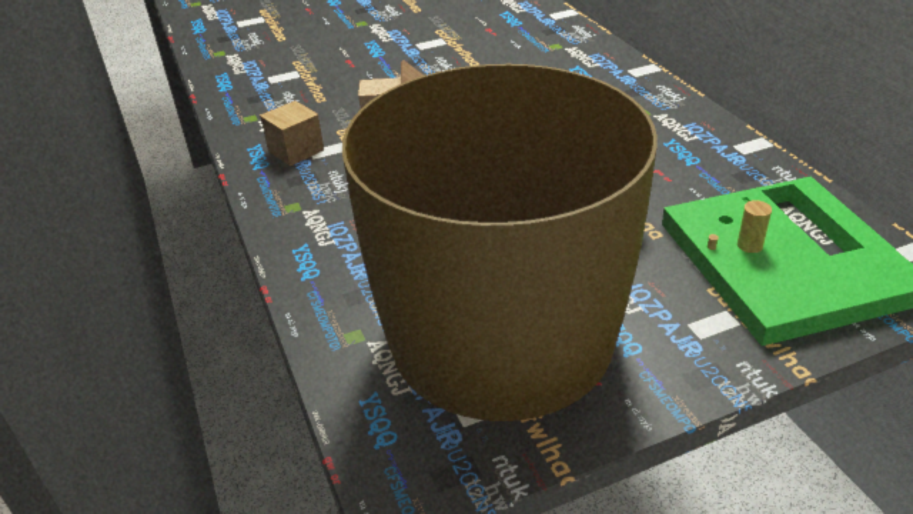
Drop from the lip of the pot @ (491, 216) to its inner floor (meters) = 0.21
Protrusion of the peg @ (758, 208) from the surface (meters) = 0.05
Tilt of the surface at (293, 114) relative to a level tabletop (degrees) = 0
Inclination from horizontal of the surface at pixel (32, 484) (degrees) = 90
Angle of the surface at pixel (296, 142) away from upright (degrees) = 0
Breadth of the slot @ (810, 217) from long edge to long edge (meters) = 0.04
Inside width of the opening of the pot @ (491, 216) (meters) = 0.23
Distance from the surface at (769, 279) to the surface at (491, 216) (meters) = 0.27
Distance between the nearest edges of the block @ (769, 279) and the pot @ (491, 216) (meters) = 0.11
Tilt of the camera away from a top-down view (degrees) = 51
